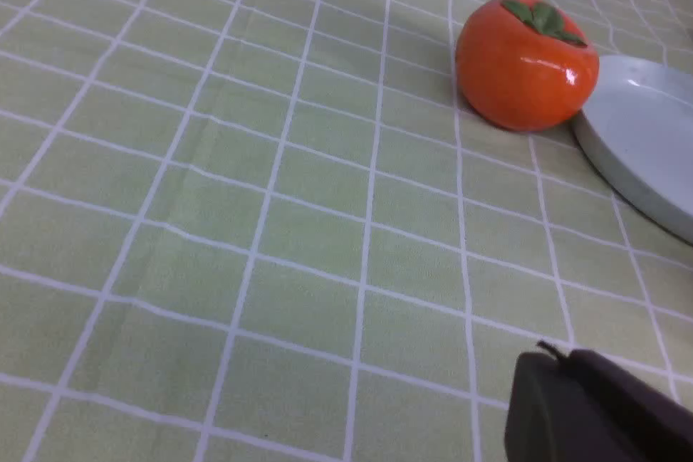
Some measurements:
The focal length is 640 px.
Q1. Is the right half of the image free of the orange persimmon?
A1. no

Q2. If the orange persimmon were dragged vertically to the bottom of the photo, would the bottom-left quarter contain it?
A2. no

Q3. Is the part of the pale blue plate at 674,149 lost if only the right half of the frame is kept?
A3. no

